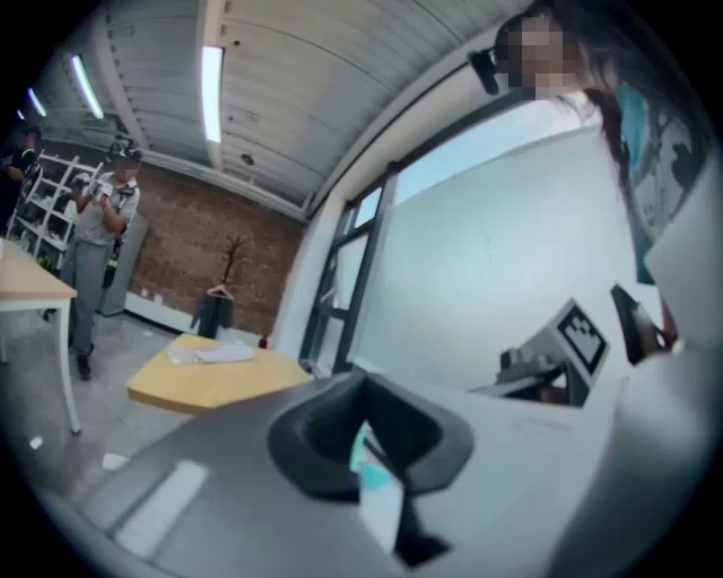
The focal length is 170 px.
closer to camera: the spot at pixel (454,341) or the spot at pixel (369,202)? The spot at pixel (454,341)
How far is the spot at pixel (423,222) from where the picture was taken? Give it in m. 1.02 meters
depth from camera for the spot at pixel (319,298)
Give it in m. 1.98 meters
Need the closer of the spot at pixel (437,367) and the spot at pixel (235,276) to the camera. The spot at pixel (437,367)
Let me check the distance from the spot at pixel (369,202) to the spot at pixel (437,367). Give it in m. 1.91 meters
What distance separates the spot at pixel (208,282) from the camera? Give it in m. 2.16 meters
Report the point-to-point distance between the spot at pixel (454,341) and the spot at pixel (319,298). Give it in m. 1.61 meters
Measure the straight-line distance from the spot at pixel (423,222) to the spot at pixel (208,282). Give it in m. 3.09 meters
